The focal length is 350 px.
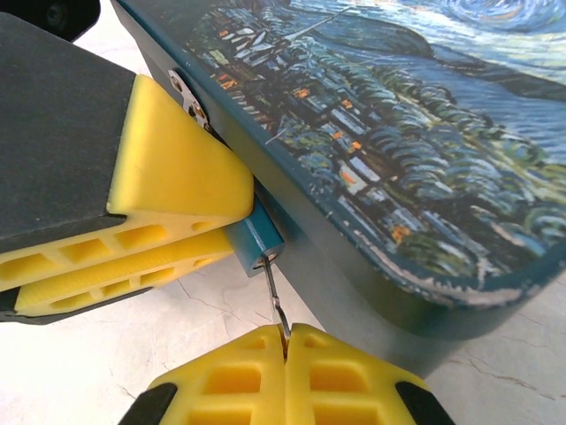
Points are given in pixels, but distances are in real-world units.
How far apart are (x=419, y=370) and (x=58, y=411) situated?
16.8 centimetres

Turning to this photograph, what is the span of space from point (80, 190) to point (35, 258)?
21mm

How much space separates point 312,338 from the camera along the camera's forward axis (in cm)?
8.2

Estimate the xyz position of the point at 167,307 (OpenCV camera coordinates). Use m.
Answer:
(-0.055, 0.046, 0.171)

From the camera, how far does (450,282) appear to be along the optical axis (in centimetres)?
5.3

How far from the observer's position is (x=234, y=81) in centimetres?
8.7

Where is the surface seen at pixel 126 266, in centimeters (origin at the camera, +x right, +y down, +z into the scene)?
(-4.1, 1.4, 9.4)

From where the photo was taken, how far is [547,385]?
0.114 meters

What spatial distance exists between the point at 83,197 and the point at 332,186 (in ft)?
0.152

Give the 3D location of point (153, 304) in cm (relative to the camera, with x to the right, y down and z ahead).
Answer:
(-6.3, 4.6, 17.5)

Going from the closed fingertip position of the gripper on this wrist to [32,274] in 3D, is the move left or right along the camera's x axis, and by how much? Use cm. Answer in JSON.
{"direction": "left", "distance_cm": 5.4}

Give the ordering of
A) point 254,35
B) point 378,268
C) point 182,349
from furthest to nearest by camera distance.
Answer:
point 182,349
point 254,35
point 378,268

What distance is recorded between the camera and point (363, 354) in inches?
2.88

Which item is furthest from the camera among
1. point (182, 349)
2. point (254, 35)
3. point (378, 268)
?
point (182, 349)

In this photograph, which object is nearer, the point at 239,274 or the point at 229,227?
the point at 229,227

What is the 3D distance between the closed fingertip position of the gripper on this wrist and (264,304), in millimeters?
65

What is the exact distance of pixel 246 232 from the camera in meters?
0.094

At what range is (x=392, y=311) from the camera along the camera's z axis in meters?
0.060

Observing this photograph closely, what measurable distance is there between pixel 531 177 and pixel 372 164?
2.8 centimetres

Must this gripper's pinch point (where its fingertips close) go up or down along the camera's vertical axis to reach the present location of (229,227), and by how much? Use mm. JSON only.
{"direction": "up", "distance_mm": 31}

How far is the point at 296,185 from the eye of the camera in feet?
0.221

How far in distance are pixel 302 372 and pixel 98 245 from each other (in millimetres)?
52

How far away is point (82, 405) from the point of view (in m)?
0.160

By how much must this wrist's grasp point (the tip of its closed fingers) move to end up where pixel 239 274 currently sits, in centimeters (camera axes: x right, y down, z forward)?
(-2.1, -0.6, 7.5)

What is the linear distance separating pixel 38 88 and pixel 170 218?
3.8cm

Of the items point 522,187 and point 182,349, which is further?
point 182,349

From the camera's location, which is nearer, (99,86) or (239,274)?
(99,86)
